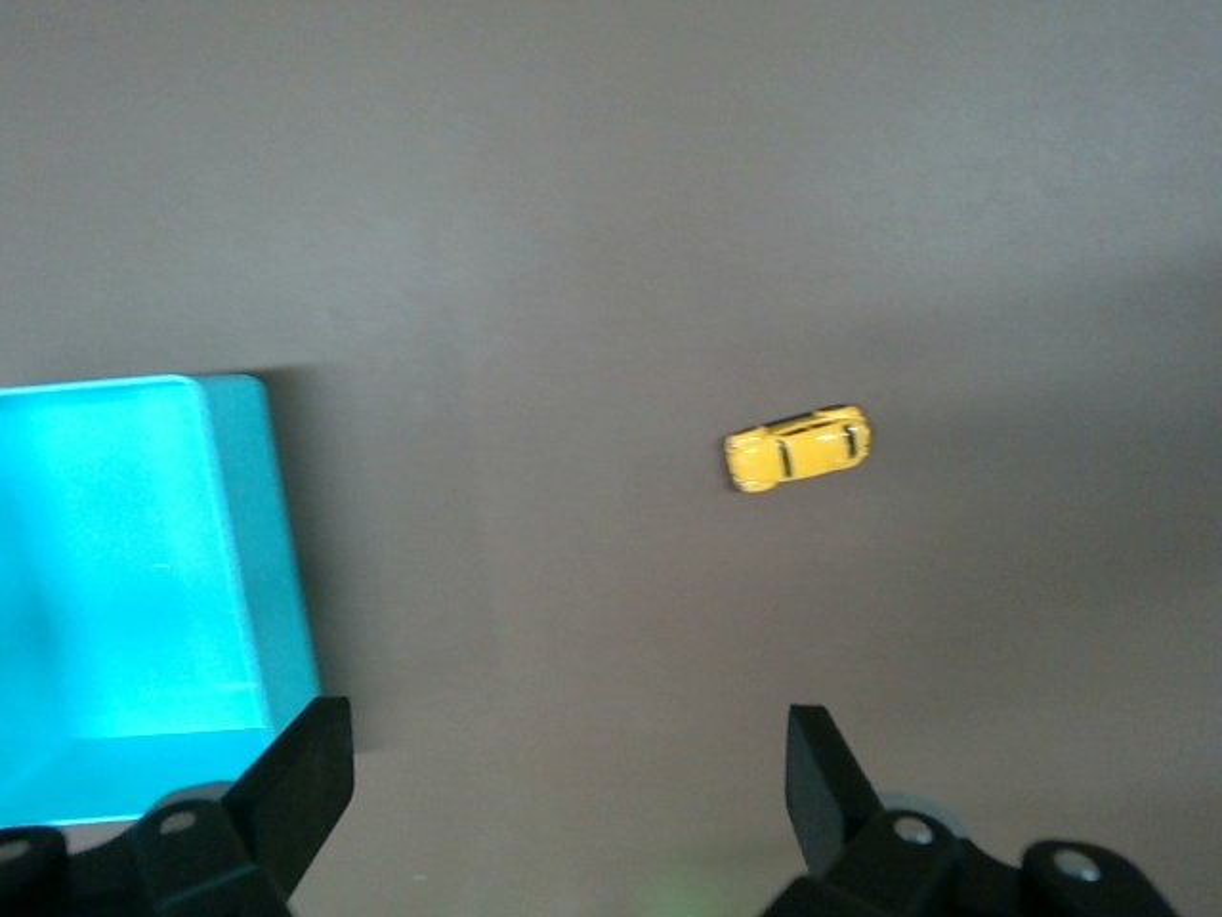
(1) Report the longest visible dimension of the yellow beetle car at <825, 440>.
a. 17.5 centimetres
b. 10.9 centimetres
c. 28.0 centimetres
Solution: b
(2) I'm about to grab the yellow beetle car at <825, 440>. How wide is it?
a. 2.8 centimetres
b. 1.7 centimetres
c. 7.4 centimetres
d. 4.6 centimetres
Solution: d
(3) Range to the teal bin at <159, 658>?
a. 62.1 centimetres
b. 28.8 centimetres
Solution: a
(4) Determine the distance from the yellow beetle car at <825, 440> to the teal bin at <159, 658>.
a. 57.5 centimetres
b. 252.7 centimetres
c. 154.3 centimetres
d. 94.2 centimetres
Solution: a
